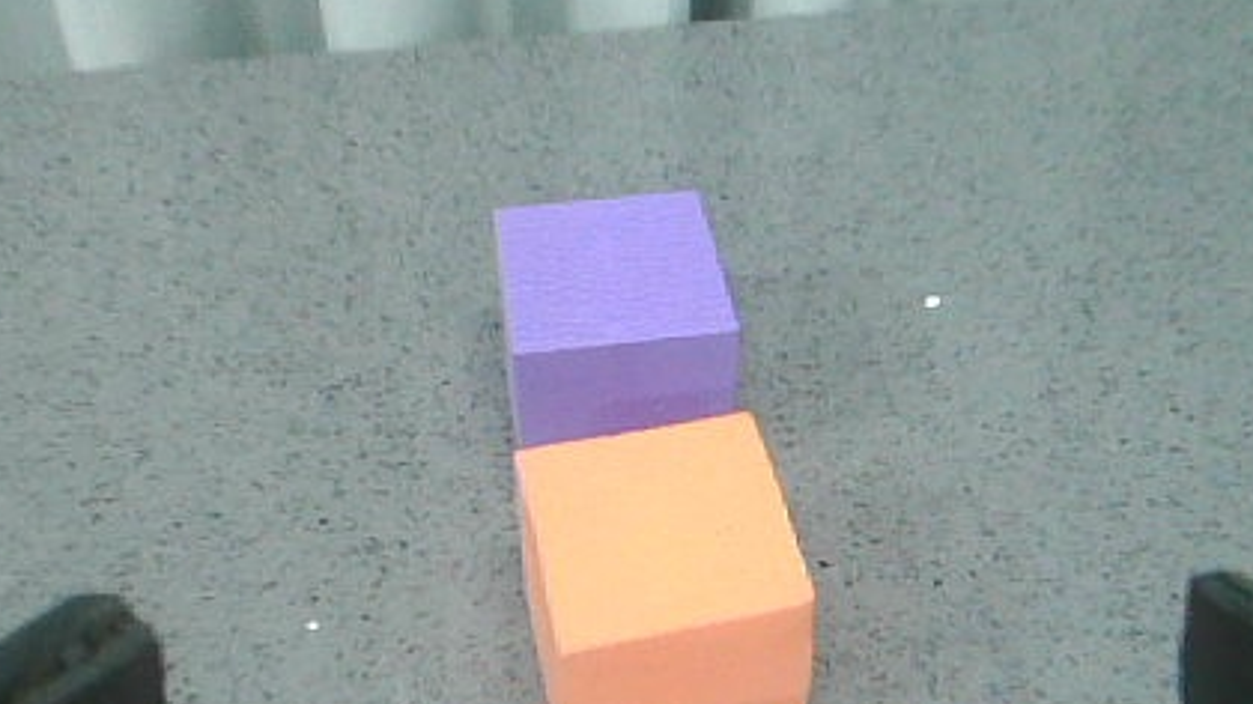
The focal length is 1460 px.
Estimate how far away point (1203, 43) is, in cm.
59.4
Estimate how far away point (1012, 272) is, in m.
0.49
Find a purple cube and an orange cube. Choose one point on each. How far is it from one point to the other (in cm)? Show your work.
Purple cube: at (619, 308), depth ≈ 38.9 cm
Orange cube: at (672, 592), depth ≈ 32.1 cm
Difference in the image plane ≈ 6.6 cm
Depth difference = 38.9 - 32.1 = 6.8 cm
Distance = √(difference in the image plane² + depth difference²) = √(6.6² + 6.8²) = 9.5 cm
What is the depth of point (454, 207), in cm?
51.1
